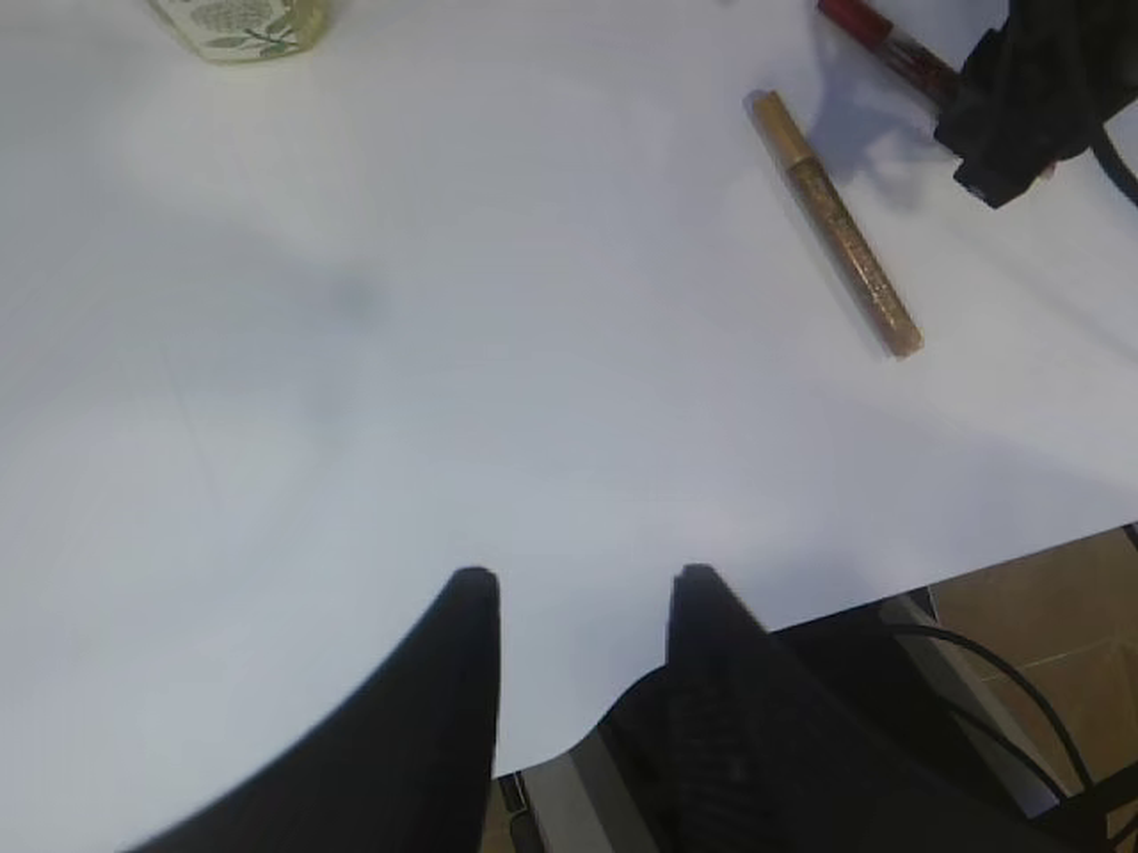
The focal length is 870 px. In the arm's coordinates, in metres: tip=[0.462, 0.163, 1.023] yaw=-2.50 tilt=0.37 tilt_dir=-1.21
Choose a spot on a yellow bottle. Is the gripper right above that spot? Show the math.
Yellow bottle: at (226, 31)
Spot straight below the gripper: (515, 464)
Gap right in the picture ~ -0.110 m
Gap up in the picture ~ 0.164 m
Picture right, in the arm's axes = (cos(yaw), sin(yaw)) = (cos(-2.50), sin(-2.50)) = (-0.801, -0.598)
Picture up, in the arm's axes = (-sin(yaw), cos(yaw)) = (0.598, -0.801)
Move = gap right * picture right + gap up * picture up = -0.110 * (-0.801, -0.598) + 0.164 * (0.598, -0.801) = (0.186, -0.066) m
New position = tip + move = (0.462, 0.163) + (0.186, -0.066) = (0.648, 0.097) m
Length of the move = sqrt(0.186**2 + (-0.066)**2) = 0.197 m
Lined up (within 0.02 m)? 0.197 >= 0.02, so no
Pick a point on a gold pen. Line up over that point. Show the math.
Gold pen: at (808, 176)
Spot straight below the gripper: (515, 464)
Gap right in the picture ~ 0.124 m
Gap up in the picture ~ 0.124 m
Picture right, in the arm's axes = (cos(yaw), sin(yaw)) = (cos(-2.50), sin(-2.50)) = (-0.801, -0.598)
Picture up, in the arm's axes = (-sin(yaw), cos(yaw)) = (0.598, -0.801)
Move = gap right * picture right + gap up * picture up = 0.124 * (-0.801, -0.598) + 0.124 * (0.598, -0.801) = (-0.025, -0.173) m
New position = tip + move = (0.462, 0.163) + (-0.025, -0.173) = (0.437, -0.010) m
Length of the move = sqrt((-0.025)**2 + (-0.173)**2) = 0.175 m
Lined up before the move (within 0.02 m)? 0.175 >= 0.02, so no
